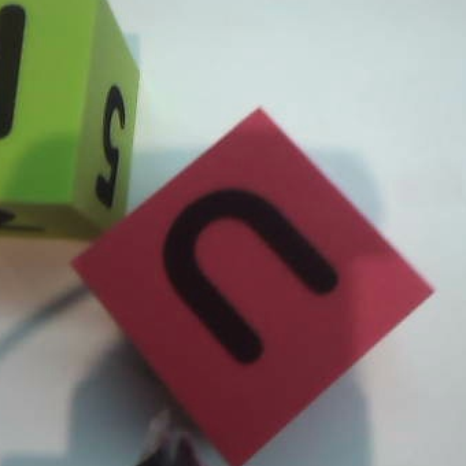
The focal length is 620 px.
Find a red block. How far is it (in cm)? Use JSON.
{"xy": [250, 281], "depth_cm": 11.9}
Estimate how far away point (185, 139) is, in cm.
17.5
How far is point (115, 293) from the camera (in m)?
0.120
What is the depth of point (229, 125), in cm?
17.6
